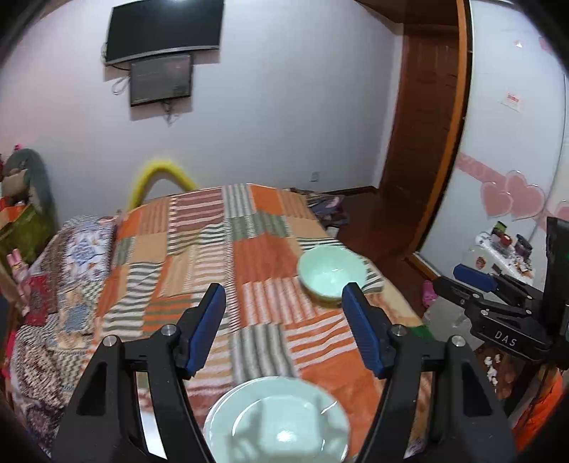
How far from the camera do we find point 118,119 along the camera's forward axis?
92.6cm

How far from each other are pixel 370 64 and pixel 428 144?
910mm

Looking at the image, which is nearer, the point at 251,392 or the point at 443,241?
the point at 251,392

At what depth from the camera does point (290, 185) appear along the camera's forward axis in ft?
6.07

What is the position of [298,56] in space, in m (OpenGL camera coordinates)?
(0.094, 1.267, -1.225)

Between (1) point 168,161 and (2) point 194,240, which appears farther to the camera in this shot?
(1) point 168,161

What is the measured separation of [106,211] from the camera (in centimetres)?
117.0

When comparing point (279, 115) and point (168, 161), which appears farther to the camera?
point (279, 115)

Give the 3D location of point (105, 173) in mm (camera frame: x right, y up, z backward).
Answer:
(-1202, 374, -1050)

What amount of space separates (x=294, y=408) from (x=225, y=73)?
62.48 inches

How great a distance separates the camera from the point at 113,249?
1.904 ft

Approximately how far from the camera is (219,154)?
1.42 m

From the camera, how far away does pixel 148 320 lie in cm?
36.2

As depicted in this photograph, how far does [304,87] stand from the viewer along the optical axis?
139.5 centimetres

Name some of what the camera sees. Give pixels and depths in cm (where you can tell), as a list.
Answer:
- pale green plate [277,424]
- pale green bowl [333,276]: 48.0 cm
- patchwork blanket [213,256]: 54.6 cm

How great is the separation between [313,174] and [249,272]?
5.190 feet

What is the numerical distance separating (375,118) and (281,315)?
2.16m

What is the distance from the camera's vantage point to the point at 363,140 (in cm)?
195.0
